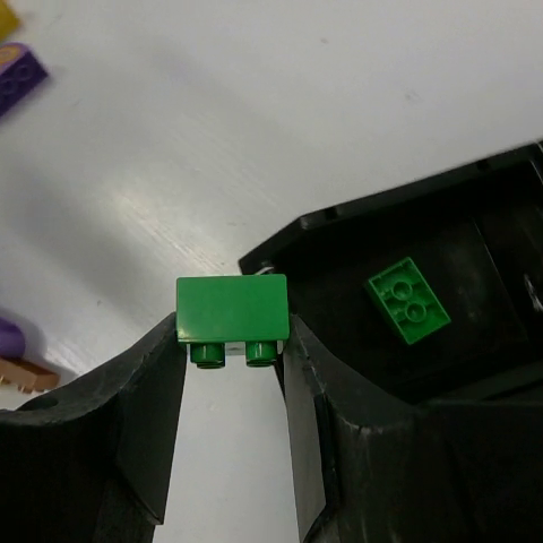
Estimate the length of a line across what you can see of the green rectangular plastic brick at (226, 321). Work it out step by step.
Real span ≈ 3.2 cm
Endpoints: (175, 323), (288, 319)
Span in pixels = √((288 - 175)² + (323 - 319)²) = 113 px
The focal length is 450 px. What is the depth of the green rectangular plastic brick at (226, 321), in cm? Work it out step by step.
Distance from the camera = focal length × real span / span in pixels = 450 × 3.2 / 113 = 12.7 cm
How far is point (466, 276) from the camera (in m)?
0.305
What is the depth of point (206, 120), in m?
0.342
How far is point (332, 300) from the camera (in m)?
0.307
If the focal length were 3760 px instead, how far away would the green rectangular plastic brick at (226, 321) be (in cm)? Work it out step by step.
Distance from the camera = focal length × real span / span in pixels = 3760 × 3.2 / 113 = 106.5 cm
